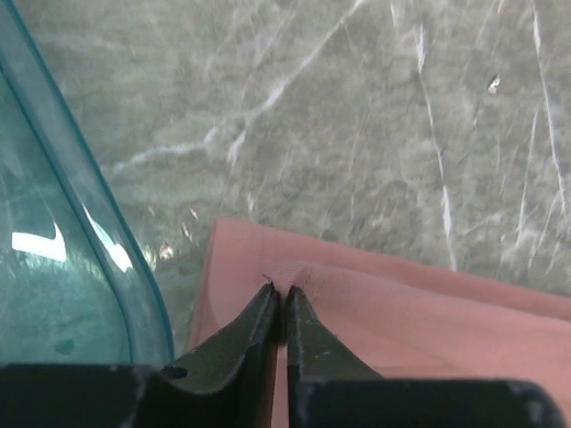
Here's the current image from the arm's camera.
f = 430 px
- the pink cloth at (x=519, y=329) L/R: right
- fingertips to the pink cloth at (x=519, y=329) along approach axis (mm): 51
